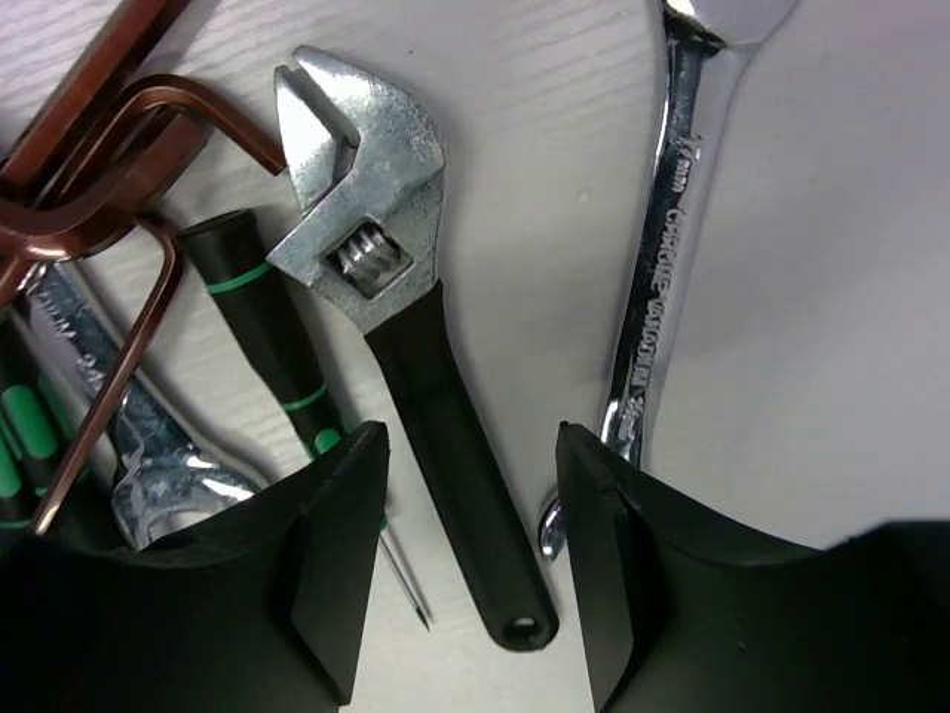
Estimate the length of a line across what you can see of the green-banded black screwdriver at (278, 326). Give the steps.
Physical span ≈ 1.6 cm
Edge pixels: (242, 349), (299, 315)
Span in the image = √((299 - 242)² + (349 - 315)²) = 66 px
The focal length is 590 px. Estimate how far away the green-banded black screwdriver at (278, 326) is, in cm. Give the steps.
Depth = focal length × physical span / span in the image = 590 × 1.6 / 66 = 14.3 cm
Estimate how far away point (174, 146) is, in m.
0.12
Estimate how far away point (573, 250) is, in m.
0.14
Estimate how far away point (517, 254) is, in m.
0.14
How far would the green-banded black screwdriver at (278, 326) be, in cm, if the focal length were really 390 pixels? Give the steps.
Depth = focal length × physical span / span in the image = 390 × 1.6 / 66 = 9.5 cm
